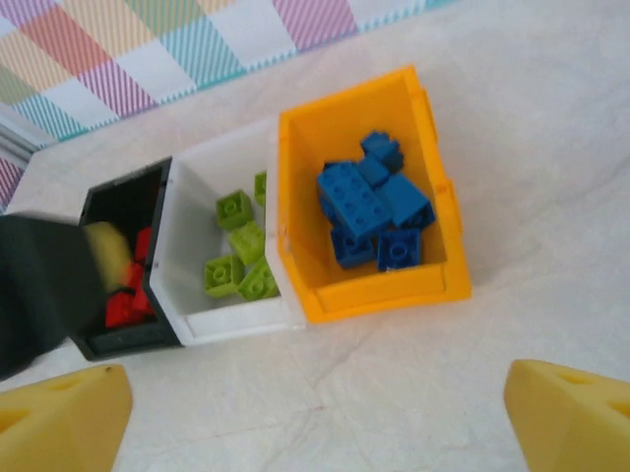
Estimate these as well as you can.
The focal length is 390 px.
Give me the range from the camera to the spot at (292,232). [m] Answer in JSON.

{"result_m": 0.287}

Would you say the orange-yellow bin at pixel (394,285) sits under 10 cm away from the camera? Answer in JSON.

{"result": false}

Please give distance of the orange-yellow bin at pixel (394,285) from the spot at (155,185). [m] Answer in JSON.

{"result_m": 0.280}

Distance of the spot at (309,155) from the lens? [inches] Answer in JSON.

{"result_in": 14.2}

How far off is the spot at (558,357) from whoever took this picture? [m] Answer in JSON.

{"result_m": 0.244}

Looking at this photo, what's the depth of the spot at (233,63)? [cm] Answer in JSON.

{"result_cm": 55.6}

